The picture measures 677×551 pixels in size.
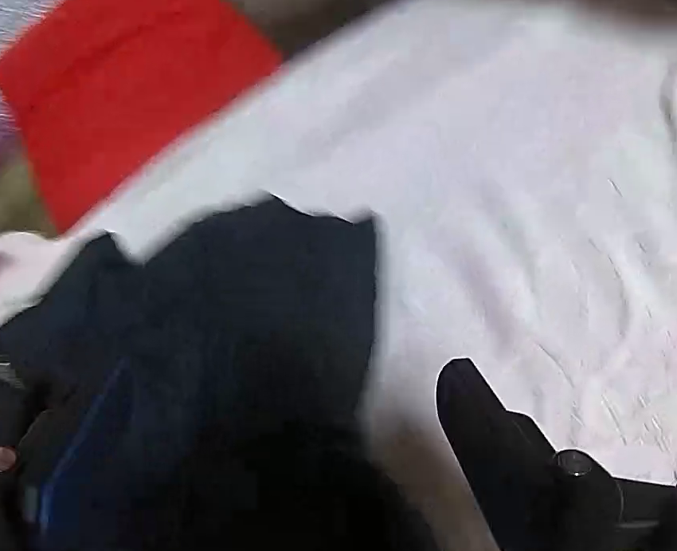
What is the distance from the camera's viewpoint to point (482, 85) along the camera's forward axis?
0.300 m

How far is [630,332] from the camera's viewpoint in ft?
0.545

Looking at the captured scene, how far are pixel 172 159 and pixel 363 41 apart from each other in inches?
9.15

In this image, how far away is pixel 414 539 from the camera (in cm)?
15.3

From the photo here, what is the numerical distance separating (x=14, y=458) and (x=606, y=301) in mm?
200

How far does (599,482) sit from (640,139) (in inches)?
7.92

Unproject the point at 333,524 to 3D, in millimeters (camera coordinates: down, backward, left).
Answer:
(87, -156, 0)

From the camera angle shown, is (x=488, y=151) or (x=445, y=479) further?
(x=488, y=151)

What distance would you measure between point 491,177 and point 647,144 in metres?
0.088

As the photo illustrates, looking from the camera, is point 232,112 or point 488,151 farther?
point 232,112

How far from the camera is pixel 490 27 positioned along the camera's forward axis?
0.344 meters

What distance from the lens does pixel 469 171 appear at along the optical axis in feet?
0.851

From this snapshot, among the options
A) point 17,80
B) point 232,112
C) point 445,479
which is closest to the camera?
point 445,479

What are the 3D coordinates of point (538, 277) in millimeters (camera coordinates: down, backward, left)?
(3, -203, -88)

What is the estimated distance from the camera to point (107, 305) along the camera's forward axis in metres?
0.291

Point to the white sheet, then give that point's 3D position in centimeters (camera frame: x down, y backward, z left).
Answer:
(629, 186), at (-3.8, -20.0, -13.9)

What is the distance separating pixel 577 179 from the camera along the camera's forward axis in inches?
8.61

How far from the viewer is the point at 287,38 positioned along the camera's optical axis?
743 mm
